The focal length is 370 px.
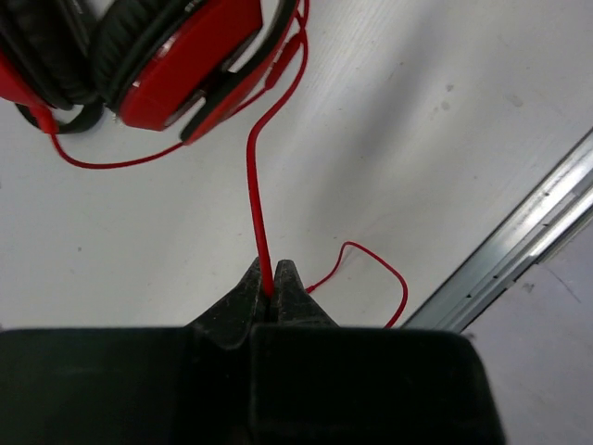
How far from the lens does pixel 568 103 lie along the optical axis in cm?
28.3

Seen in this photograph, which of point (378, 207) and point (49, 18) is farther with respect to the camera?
point (378, 207)

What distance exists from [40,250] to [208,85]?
2.039 feet

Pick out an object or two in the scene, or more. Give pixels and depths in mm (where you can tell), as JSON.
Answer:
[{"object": "metal rail", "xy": [519, 250], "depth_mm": 315}, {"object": "thin red cable", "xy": [251, 185]}]

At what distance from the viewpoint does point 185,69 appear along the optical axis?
0.135 metres

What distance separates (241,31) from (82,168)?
493 mm

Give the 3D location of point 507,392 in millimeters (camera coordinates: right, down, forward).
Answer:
(203, 155, 335)

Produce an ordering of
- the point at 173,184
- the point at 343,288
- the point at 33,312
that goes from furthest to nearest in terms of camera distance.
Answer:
1. the point at 33,312
2. the point at 173,184
3. the point at 343,288

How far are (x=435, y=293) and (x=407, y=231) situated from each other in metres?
0.066

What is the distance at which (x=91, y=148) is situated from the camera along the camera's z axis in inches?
20.55

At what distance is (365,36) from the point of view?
0.339 m

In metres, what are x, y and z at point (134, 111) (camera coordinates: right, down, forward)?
(-0.062, -0.046, 0.145)

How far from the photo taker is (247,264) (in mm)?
438

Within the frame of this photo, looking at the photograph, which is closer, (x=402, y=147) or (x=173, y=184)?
(x=402, y=147)

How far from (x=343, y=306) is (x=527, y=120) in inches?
9.52

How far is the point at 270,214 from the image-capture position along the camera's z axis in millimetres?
413

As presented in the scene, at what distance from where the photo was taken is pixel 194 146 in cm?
44.4

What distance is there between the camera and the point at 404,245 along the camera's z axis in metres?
0.355
